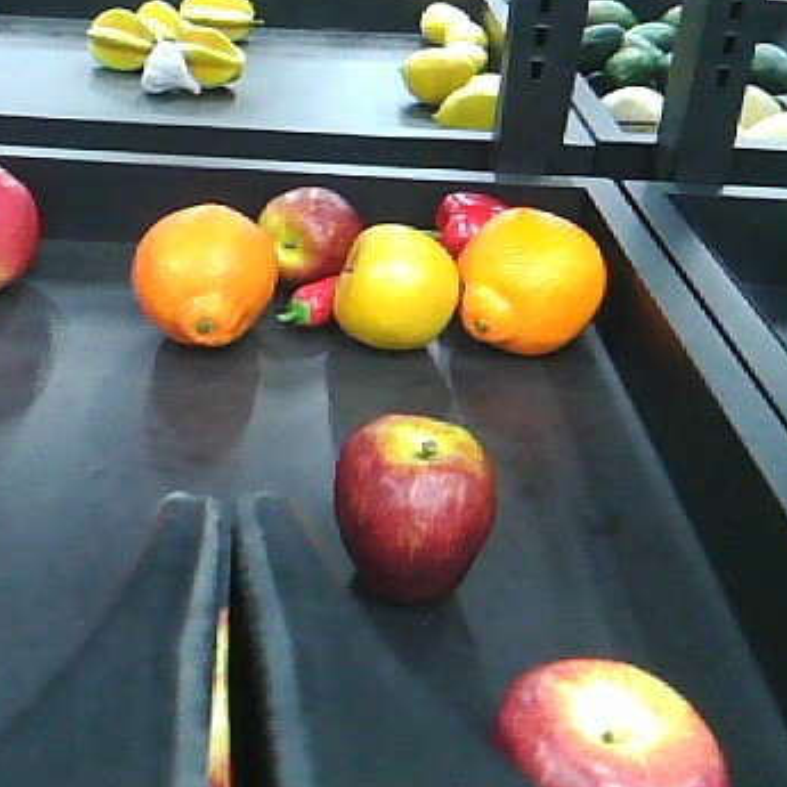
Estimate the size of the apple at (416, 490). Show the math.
Real size ≈ 8.5 cm
Opposite edges: (416, 416), (416, 603)
Apparent size = 603 - 416 = 187 px
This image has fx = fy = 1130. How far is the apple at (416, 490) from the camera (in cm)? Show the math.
Depth = focal length × real size / apparent size = 1130 × 8.5 / 187 = 51.4 cm
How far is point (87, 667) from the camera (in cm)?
8.3
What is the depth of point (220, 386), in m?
0.709
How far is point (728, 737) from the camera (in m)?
0.462
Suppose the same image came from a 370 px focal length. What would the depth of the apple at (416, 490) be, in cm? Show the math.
Depth = focal length × real size / apparent size = 370 × 8.5 / 187 = 16.8 cm
